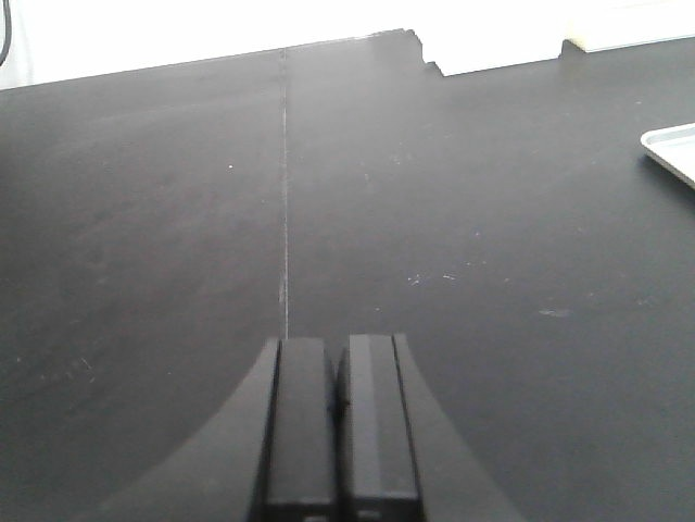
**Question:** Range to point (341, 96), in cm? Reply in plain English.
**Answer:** Point (341, 96) sits 58.6 cm from the camera.

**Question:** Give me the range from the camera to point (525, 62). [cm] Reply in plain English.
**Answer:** From the viewpoint of this photo, point (525, 62) is 59.2 cm away.

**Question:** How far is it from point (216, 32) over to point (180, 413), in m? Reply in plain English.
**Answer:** Point (216, 32) and point (180, 413) sit about 0.611 m from each other.

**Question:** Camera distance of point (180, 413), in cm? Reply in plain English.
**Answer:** The distance between the lens and point (180, 413) is 27.3 cm.

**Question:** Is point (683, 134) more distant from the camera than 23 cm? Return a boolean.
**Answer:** True

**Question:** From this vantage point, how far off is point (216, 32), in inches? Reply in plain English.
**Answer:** From where the picture was taken, point (216, 32) is about 29.4 in away.

